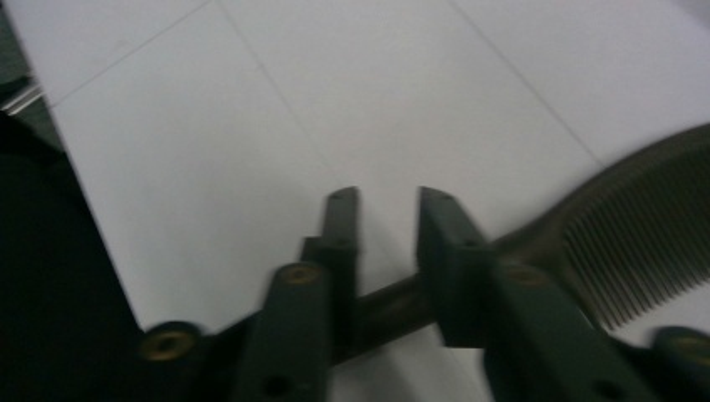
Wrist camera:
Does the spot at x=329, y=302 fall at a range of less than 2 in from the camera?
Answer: Nope.
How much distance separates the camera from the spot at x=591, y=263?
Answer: Approximately 13.0 cm.
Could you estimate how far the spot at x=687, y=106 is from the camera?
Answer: Approximately 14.6 cm.
